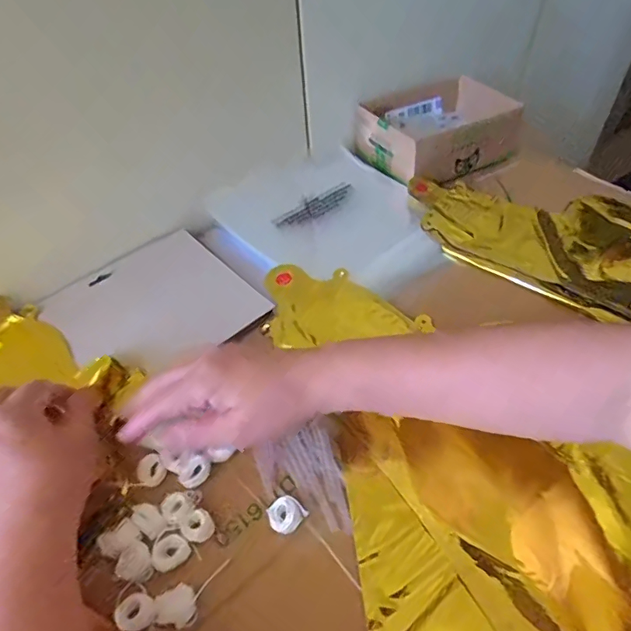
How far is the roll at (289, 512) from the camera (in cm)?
32.1
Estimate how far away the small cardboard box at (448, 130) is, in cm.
62.1
